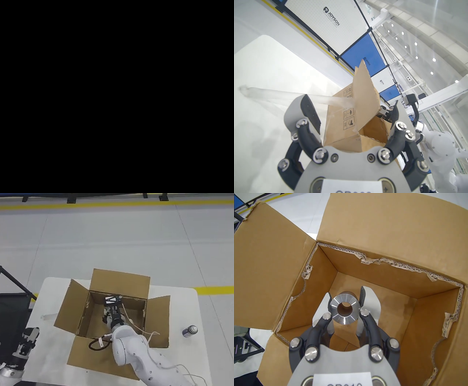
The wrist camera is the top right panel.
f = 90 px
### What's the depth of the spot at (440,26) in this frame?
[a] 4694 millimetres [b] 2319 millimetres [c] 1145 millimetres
a

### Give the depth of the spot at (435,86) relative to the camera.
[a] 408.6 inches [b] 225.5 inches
b

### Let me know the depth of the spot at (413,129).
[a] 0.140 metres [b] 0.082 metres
b

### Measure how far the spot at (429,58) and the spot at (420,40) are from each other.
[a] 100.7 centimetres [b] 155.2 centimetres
b

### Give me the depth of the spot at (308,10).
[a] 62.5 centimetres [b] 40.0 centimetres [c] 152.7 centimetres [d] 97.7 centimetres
c

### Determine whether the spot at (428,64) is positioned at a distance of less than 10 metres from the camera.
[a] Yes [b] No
a

